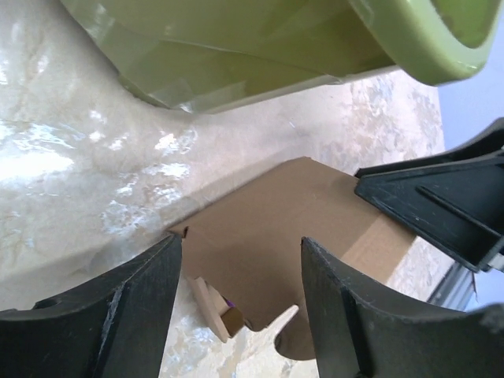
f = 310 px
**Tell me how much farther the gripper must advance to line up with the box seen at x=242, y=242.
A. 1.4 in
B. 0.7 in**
B

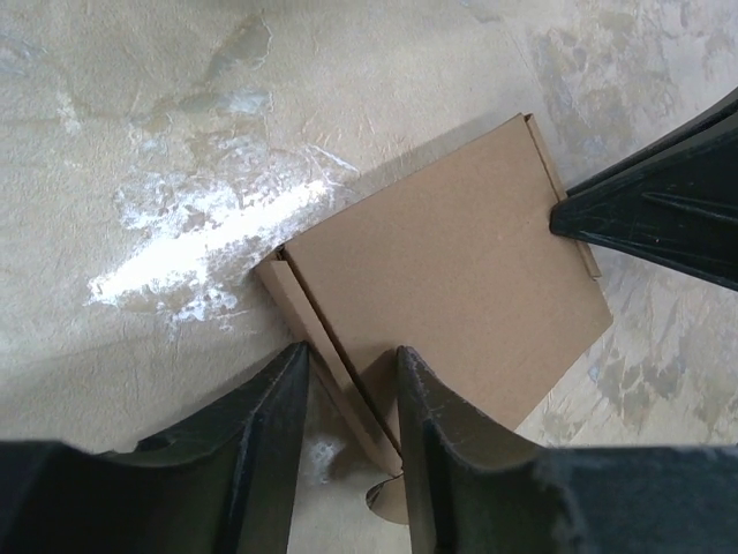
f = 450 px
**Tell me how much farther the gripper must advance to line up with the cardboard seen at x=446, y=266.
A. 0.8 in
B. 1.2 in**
B

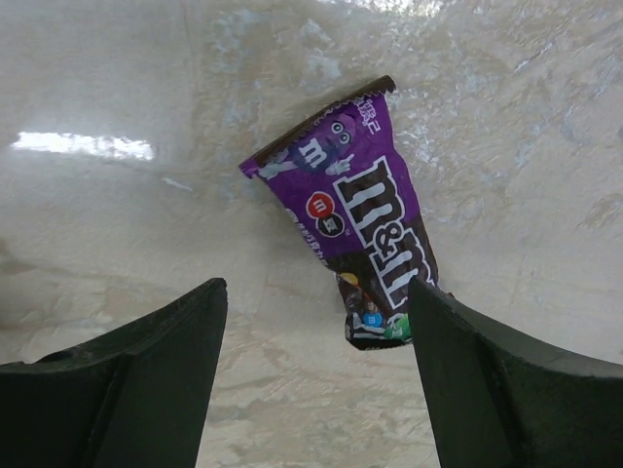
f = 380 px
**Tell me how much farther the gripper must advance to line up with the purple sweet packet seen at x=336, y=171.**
1.1 in

